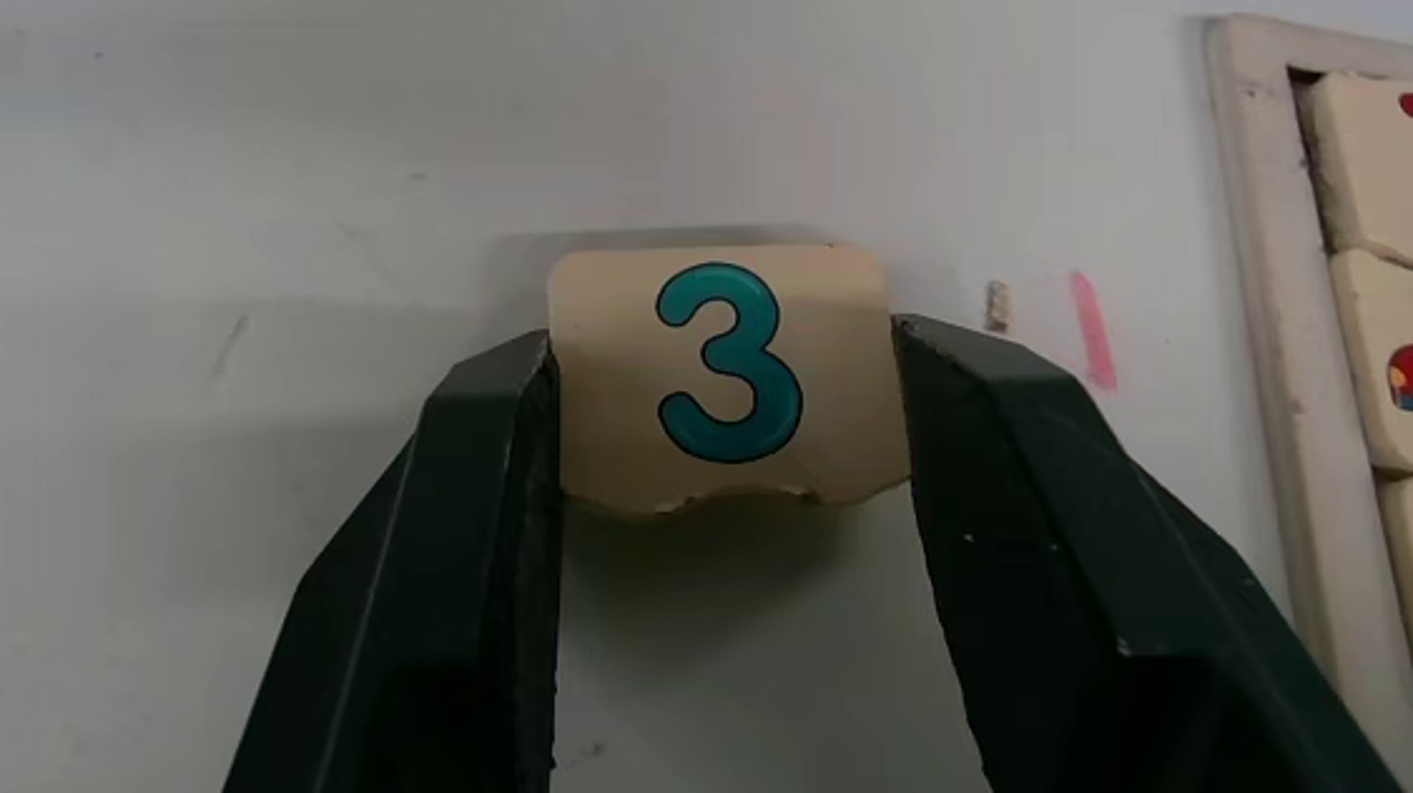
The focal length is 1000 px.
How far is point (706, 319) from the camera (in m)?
0.10
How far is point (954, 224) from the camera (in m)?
0.12
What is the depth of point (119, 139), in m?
0.11
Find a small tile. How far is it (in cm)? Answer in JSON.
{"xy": [721, 377], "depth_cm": 9.7}
